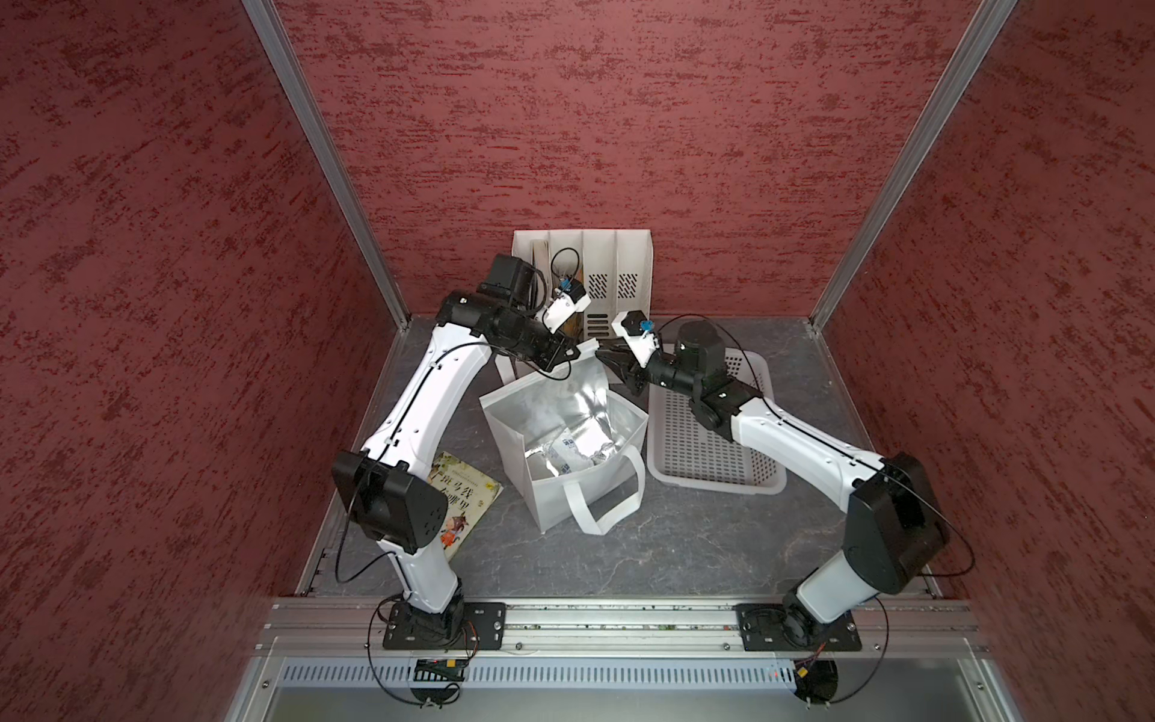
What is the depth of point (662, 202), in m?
0.99
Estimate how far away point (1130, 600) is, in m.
0.55
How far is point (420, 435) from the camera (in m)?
0.47
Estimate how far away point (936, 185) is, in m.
0.86
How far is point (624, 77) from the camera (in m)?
0.79
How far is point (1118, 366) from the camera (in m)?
0.56
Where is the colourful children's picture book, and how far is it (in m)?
(470, 494), 0.903 m
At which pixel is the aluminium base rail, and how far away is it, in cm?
(572, 661), 74.8 cm
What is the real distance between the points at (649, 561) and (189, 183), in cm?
94.3
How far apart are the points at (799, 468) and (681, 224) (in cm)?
68.2
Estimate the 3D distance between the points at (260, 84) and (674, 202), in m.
0.80
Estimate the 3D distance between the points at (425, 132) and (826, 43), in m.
0.76
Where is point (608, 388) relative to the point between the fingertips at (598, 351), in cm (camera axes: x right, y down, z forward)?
1.7, 6.7, -1.7
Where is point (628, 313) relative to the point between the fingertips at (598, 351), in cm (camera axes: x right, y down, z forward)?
4.5, -5.6, -10.8
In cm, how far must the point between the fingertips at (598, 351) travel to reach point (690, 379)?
18.4
